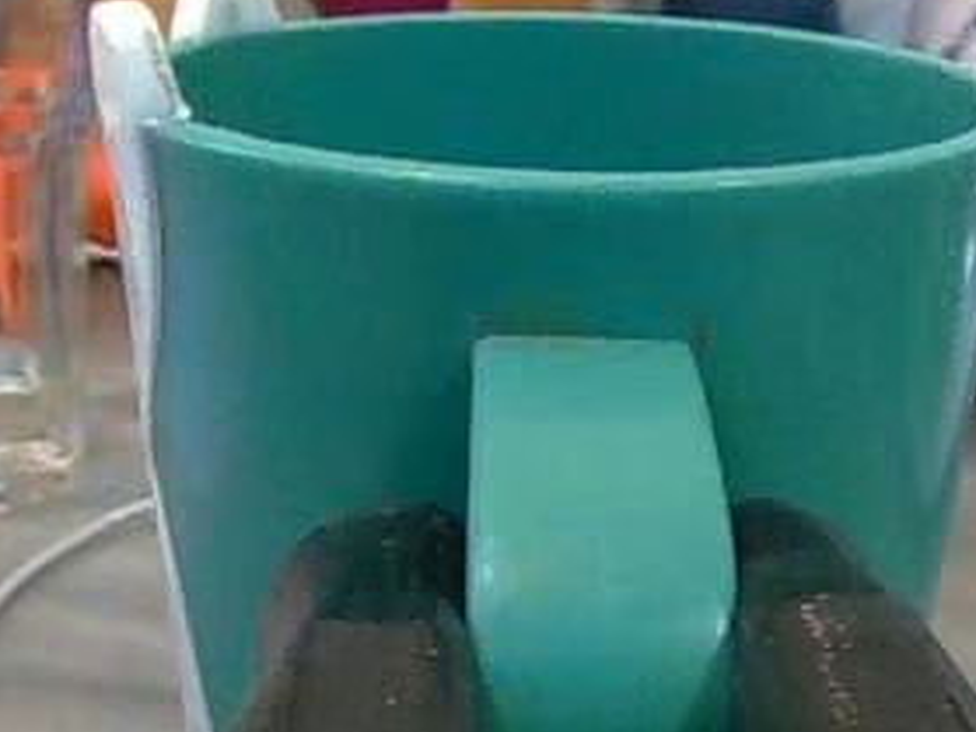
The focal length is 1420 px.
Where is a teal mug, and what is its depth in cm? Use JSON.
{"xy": [575, 281], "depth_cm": 9.4}
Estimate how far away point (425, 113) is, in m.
0.170
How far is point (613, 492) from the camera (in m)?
0.081
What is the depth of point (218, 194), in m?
0.102
